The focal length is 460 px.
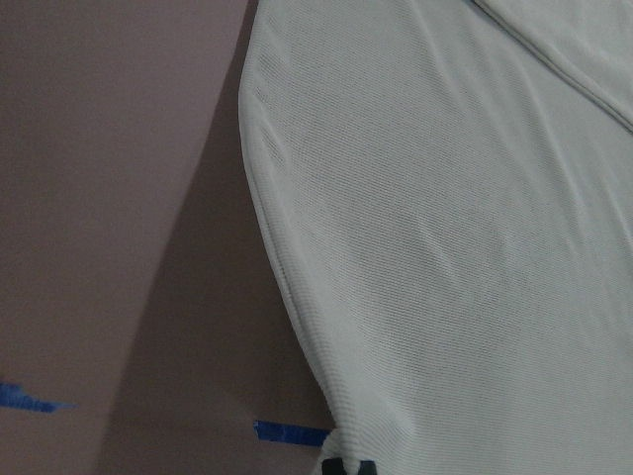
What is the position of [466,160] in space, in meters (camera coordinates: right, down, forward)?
(0.111, -0.059, 0.343)

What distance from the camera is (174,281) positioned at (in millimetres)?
243

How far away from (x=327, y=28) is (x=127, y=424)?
10.28 inches

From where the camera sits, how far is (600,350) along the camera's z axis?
1.275 ft

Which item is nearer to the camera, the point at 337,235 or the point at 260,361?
the point at 260,361

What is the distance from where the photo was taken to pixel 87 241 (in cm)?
22.7

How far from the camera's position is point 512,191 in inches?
14.23

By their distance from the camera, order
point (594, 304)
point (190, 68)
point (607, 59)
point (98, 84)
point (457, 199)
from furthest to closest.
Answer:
point (607, 59), point (594, 304), point (457, 199), point (190, 68), point (98, 84)

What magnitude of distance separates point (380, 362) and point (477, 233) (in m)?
0.124

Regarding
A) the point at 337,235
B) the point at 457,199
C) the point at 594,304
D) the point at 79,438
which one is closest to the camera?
the point at 79,438

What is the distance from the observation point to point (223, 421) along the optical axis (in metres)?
0.246

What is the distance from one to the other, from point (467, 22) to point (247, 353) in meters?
0.299

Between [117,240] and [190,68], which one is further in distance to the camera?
[190,68]

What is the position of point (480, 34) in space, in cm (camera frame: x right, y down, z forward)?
(12.9, -16.3, 36.4)

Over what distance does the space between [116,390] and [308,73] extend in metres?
0.212

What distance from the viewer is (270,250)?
0.705 ft

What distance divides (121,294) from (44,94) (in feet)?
0.346

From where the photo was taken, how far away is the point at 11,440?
0.673 feet

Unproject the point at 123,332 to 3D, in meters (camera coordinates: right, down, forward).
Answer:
(-0.097, 0.046, 0.230)

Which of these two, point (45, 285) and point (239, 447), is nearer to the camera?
point (45, 285)

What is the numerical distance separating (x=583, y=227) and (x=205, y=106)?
1.076 ft

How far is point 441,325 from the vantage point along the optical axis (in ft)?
1.036

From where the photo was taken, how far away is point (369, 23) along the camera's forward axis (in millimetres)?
317
